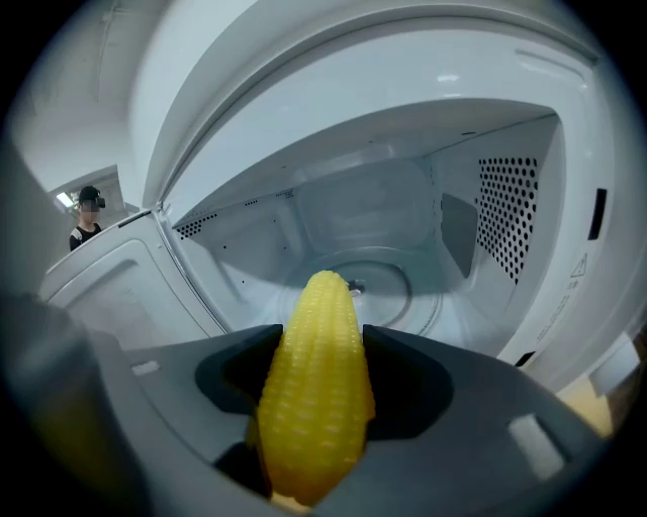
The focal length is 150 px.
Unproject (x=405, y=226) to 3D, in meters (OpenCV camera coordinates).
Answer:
(0.164, -0.055, 0.277)

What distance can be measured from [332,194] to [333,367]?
310mm

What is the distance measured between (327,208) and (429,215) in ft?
0.689

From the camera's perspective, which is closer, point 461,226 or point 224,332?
point 461,226

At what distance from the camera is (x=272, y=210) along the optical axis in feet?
0.972

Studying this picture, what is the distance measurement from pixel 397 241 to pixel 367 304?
0.520 ft

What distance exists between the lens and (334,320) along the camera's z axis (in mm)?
92

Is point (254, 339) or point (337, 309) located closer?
point (254, 339)

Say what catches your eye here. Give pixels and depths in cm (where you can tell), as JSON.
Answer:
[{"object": "person", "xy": [89, 217]}, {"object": "yellow corn cob", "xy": [315, 385], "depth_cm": 5.6}]

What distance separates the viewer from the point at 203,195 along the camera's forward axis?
78mm

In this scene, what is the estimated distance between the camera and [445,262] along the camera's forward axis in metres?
0.185

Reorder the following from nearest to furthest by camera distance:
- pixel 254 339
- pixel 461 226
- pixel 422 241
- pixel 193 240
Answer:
pixel 254 339, pixel 461 226, pixel 193 240, pixel 422 241

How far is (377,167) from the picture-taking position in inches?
9.81

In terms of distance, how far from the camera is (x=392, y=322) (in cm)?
17.0

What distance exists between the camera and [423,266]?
0.757 ft

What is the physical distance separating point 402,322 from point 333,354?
0.441 feet

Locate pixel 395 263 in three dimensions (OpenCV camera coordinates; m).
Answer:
(0.134, 0.016, 0.264)

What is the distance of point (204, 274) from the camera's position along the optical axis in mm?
167
